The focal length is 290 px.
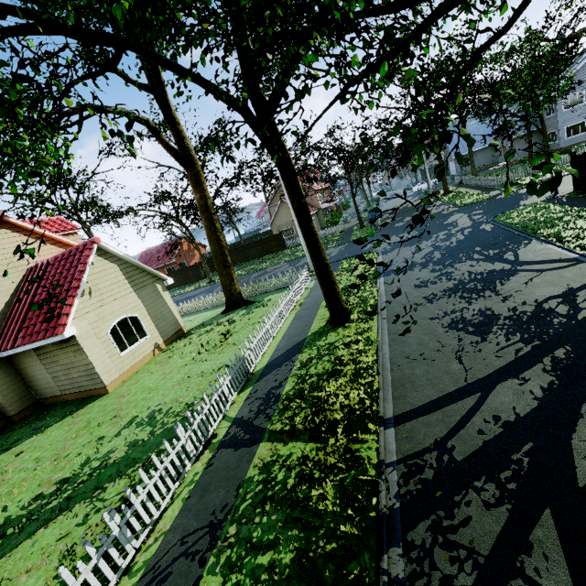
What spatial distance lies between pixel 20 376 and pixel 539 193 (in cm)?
2028

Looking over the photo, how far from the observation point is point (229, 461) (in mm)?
6781

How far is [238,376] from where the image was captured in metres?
9.64

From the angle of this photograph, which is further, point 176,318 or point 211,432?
point 176,318

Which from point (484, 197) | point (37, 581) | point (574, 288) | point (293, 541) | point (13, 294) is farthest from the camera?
point (484, 197)

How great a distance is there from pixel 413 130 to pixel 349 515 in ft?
19.6

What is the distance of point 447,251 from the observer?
15.8 metres

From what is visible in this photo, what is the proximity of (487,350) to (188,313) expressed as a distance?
2097 cm

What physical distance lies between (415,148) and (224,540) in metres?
6.70

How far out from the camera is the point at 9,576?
5742mm

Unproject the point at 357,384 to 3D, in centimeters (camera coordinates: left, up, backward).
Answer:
(-175, -247, -794)

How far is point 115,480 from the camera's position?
7434 mm

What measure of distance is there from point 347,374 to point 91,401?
1174cm

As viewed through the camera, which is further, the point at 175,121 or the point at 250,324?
the point at 175,121

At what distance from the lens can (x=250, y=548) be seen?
484 centimetres

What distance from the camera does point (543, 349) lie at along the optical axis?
6.77 m

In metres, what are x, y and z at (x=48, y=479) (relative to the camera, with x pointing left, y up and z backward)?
(7.10, -5.42, -8.52)

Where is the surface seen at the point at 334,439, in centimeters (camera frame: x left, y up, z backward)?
(-91, -321, -641)

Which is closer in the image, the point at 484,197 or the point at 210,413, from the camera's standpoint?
the point at 210,413

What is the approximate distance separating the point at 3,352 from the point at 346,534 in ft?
54.3

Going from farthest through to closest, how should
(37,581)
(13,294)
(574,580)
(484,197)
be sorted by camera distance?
(484,197) → (13,294) → (37,581) → (574,580)

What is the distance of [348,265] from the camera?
20.0m

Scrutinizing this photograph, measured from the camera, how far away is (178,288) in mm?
42031
